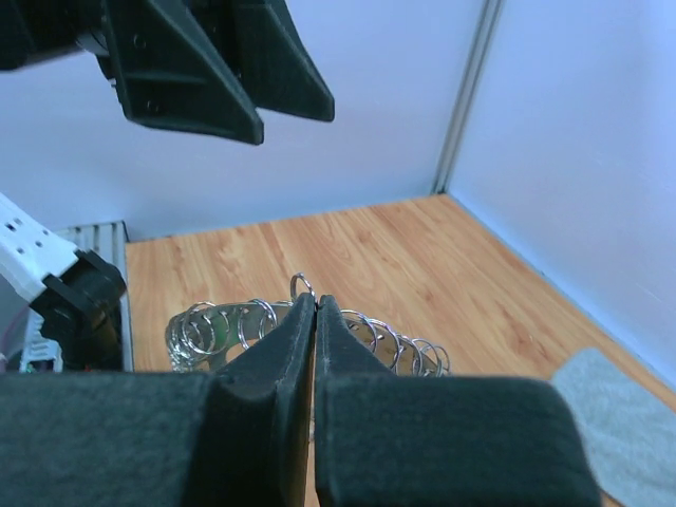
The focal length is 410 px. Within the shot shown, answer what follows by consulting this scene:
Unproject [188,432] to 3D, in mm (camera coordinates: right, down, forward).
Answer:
(-11, 14, 31)

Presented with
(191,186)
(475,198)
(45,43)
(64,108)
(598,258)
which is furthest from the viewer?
(475,198)

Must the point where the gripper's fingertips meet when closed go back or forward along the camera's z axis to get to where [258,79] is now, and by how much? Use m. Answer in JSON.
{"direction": "forward", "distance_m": 0.084}

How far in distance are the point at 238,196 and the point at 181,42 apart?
2.205 ft

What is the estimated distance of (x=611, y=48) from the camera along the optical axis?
0.614m

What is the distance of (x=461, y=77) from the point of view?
88.0 centimetres

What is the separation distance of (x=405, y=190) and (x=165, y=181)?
0.551 m

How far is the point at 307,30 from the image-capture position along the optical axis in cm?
69.9

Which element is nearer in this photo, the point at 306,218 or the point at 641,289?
the point at 641,289

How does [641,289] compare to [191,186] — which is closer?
[641,289]

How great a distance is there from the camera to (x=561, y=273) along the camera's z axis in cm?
76.6

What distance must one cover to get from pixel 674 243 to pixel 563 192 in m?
0.191

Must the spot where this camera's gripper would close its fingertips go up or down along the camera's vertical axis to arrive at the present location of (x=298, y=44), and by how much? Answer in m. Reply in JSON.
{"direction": "up", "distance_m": 0.126}

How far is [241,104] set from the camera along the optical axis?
0.178 metres

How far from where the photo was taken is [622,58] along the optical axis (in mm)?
603

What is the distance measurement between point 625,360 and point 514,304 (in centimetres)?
17.8

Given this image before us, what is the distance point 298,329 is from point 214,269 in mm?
626

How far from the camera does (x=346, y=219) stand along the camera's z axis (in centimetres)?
86.5

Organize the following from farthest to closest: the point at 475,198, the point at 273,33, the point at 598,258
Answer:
the point at 475,198 > the point at 598,258 > the point at 273,33

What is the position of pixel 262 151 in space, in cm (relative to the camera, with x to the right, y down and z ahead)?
(-14.1, -19.4, 80.3)

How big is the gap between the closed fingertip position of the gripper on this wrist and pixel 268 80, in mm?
141

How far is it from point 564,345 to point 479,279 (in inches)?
6.95

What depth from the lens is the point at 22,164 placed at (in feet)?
2.128

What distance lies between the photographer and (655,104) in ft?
1.887

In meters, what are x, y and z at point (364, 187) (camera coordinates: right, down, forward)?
(0.070, -0.147, 0.957)

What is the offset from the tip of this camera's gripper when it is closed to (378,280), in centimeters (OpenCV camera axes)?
(8.3, 3.2, 57.3)
